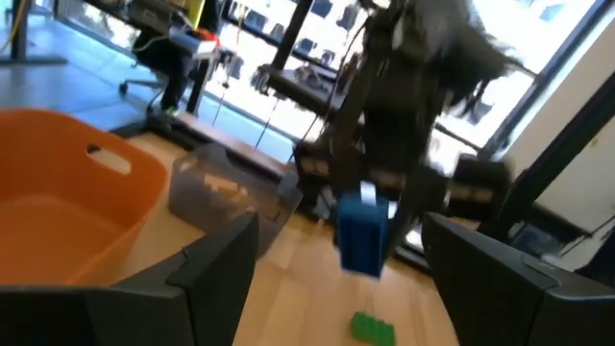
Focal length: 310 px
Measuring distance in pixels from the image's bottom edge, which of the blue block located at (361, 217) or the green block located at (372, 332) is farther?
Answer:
the blue block
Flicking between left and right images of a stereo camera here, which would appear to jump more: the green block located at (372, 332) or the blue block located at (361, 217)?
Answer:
the blue block
